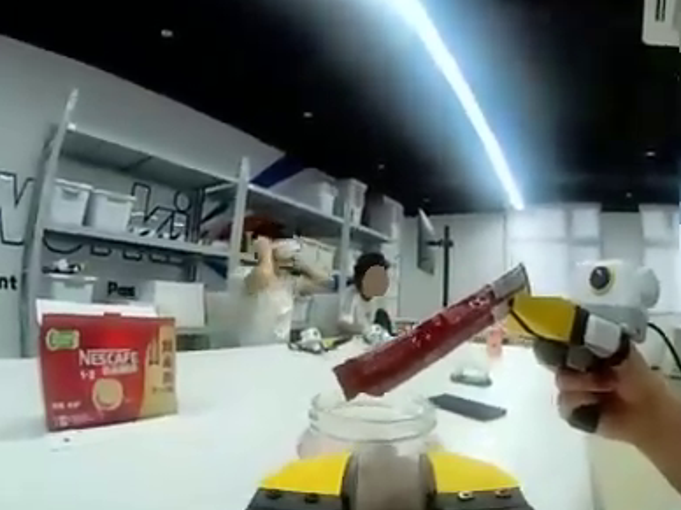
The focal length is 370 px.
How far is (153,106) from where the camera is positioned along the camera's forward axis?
8.744 feet

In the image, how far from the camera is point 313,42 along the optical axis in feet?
7.318

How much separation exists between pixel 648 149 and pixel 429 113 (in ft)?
7.745

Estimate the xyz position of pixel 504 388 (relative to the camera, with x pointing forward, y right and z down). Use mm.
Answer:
(830, 410, 338)

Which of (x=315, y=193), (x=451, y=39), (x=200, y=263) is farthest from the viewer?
(x=315, y=193)

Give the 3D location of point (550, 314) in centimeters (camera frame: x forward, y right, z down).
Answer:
(20.1, 12.9, 3.6)

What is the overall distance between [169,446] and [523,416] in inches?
24.18

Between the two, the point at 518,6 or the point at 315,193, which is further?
the point at 315,193

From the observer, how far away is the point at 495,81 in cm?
241.0

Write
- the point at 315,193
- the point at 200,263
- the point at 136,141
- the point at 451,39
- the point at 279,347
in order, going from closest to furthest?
the point at 279,347, the point at 451,39, the point at 136,141, the point at 200,263, the point at 315,193

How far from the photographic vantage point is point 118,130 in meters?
2.414

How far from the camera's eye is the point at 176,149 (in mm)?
2911

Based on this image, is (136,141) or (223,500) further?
(136,141)

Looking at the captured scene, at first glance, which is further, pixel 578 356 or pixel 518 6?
pixel 518 6

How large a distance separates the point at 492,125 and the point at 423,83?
0.873 metres

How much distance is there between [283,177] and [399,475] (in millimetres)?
4151

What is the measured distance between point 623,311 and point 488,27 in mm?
2279

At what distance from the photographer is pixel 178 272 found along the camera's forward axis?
290.6cm

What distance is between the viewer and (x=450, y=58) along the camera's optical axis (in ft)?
7.028

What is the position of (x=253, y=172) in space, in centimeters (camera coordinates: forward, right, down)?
(371.1, -91.2, -85.0)

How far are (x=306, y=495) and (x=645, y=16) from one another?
2.340 m

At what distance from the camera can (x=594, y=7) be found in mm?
1380

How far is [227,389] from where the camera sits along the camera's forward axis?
0.761 m
